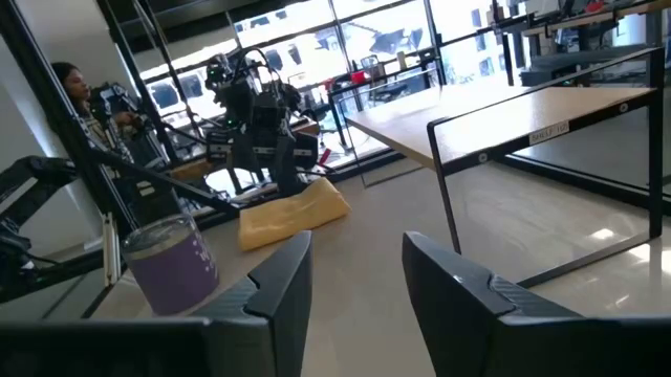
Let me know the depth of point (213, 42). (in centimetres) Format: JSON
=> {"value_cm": 425.9}
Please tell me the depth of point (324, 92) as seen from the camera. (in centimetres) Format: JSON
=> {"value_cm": 453.4}
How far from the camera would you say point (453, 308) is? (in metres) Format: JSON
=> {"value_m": 0.075}
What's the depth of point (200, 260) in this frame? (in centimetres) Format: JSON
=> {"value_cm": 47.6}
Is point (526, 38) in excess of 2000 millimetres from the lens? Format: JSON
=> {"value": true}
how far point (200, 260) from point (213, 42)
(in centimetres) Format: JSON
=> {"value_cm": 445.3}
